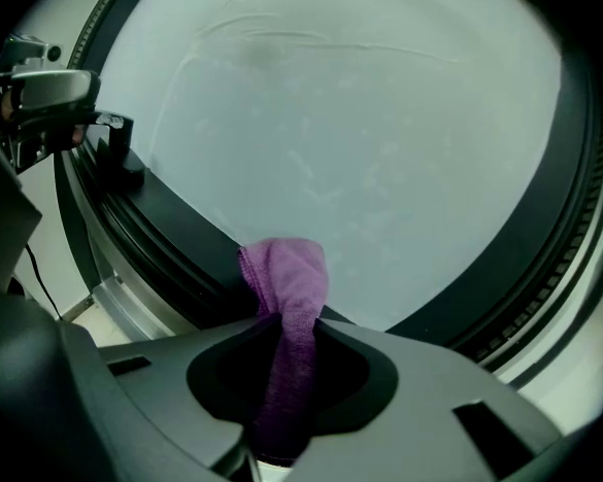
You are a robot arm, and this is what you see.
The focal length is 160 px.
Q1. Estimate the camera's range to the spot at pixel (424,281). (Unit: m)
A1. Approximately 0.136 meters.

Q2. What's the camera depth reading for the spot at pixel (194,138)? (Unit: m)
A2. Approximately 0.121 meters.

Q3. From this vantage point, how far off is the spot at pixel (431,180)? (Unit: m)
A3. Approximately 0.099 meters.

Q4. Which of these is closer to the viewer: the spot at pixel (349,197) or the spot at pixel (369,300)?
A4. The spot at pixel (349,197).

